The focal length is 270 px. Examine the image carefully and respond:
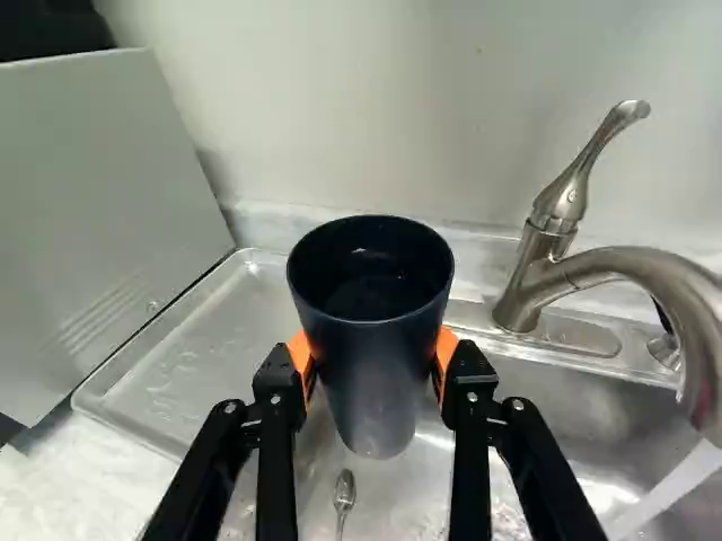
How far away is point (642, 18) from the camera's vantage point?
23.5 cm

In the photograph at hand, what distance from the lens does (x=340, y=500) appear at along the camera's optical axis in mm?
394

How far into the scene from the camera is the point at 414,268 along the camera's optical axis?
0.141 m

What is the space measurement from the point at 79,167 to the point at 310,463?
46.7 centimetres

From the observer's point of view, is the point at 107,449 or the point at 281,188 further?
the point at 281,188

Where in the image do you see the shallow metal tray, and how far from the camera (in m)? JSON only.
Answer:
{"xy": [170, 389], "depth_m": 0.324}

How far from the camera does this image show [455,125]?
0.340m

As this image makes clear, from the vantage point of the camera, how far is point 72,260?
0.280 metres

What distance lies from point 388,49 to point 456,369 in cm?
36.2

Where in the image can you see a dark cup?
(379,377)

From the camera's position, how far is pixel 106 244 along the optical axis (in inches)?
12.19

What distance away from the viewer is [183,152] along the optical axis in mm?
378

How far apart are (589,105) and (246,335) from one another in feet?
1.671

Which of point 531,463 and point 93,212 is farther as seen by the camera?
point 93,212

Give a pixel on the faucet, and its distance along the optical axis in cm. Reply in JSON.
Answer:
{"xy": [632, 265], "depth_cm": 17.1}

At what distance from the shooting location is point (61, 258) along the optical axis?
0.271 m

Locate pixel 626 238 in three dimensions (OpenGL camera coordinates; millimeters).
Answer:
(352, 60, -365)

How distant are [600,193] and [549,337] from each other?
0.196 meters

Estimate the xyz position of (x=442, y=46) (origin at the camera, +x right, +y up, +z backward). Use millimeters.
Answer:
(80, 261, -295)

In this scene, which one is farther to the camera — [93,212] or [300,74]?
[300,74]
